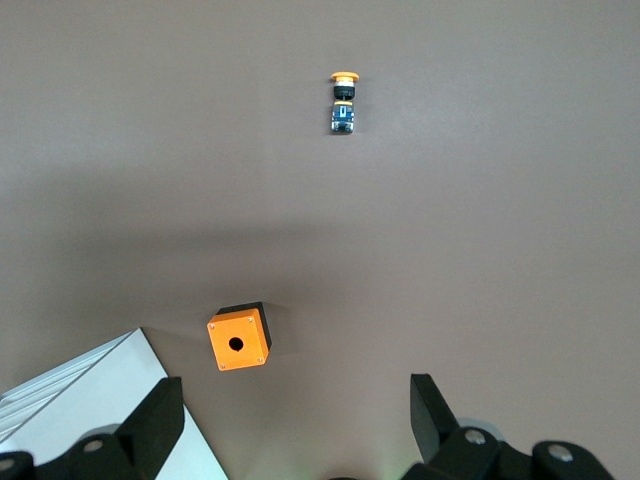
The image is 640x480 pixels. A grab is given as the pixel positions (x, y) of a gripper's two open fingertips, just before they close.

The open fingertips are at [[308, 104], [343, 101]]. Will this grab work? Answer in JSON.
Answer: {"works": false, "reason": "finger_hits_object"}

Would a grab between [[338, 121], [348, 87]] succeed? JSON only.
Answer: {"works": false, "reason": "too_narrow"}

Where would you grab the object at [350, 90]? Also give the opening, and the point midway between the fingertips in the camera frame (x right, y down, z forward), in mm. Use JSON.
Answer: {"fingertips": [[326, 104], [360, 104]], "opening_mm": 48, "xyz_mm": [30, -193, 543]}

